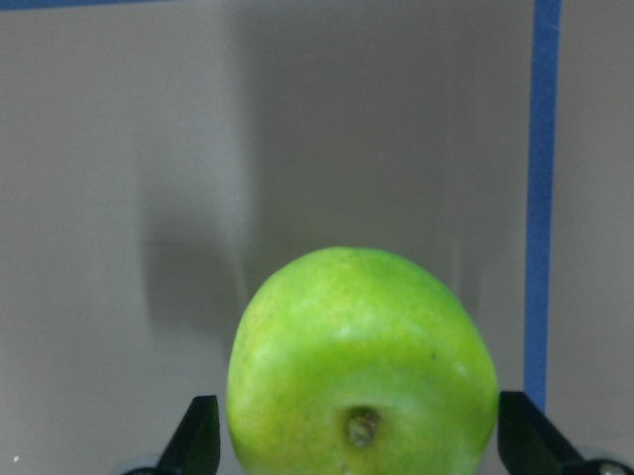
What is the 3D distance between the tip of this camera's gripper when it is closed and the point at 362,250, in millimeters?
53

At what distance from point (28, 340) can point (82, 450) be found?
5.0 cm

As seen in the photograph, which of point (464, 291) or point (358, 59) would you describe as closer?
point (358, 59)

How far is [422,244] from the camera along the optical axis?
175 mm

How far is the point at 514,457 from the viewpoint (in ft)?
0.44

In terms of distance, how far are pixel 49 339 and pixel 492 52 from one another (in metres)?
0.19

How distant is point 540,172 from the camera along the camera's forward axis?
6.78 inches

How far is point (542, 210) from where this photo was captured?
17.6 centimetres

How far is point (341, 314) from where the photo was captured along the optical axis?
11.8 centimetres

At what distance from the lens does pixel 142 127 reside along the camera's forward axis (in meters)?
0.16

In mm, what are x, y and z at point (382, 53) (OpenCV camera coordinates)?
(22, -64, 158)

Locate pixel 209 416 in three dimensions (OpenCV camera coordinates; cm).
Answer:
(-3.3, 5.2, 13.6)

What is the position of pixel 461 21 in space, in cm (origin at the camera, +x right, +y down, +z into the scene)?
(4.9, -7.5, 15.8)

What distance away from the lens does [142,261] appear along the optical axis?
0.17 m

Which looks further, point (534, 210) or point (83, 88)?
point (534, 210)

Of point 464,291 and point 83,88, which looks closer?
point 83,88

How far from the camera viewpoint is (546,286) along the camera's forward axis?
0.18m

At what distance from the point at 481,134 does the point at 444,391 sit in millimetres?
95

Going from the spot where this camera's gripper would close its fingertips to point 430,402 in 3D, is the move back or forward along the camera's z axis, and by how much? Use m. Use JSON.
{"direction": "back", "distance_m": 0.041}

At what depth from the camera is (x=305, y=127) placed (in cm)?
16.2

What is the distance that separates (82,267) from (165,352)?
1.73 inches

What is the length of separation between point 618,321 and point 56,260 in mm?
221

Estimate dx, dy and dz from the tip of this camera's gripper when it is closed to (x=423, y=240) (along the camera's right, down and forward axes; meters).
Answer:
(0.027, -0.057, 0.014)

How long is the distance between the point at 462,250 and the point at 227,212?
0.09 m

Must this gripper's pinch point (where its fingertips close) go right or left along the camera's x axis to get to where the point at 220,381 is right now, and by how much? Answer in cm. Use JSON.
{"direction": "left", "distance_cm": 5.2}
